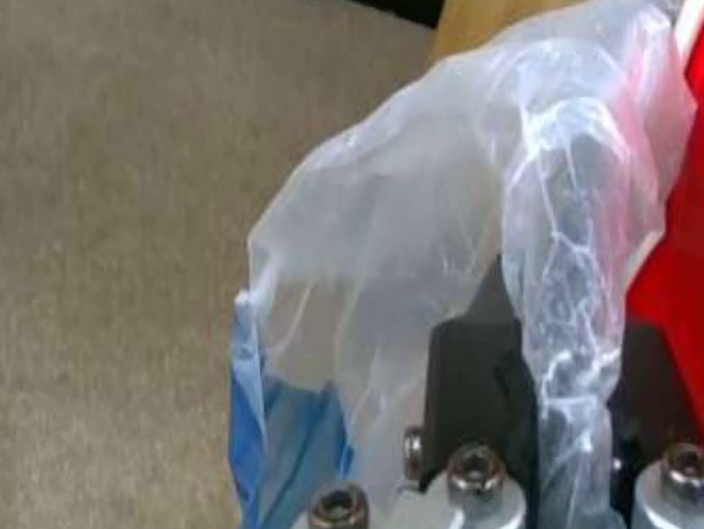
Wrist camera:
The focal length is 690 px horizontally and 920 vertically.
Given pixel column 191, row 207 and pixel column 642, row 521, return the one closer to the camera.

Pixel column 642, row 521

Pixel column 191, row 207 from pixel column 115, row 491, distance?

0.254 meters

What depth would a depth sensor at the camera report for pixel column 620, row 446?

0.098 meters

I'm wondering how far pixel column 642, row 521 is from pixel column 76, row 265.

0.628 meters

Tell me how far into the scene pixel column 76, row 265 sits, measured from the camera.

0.651 meters

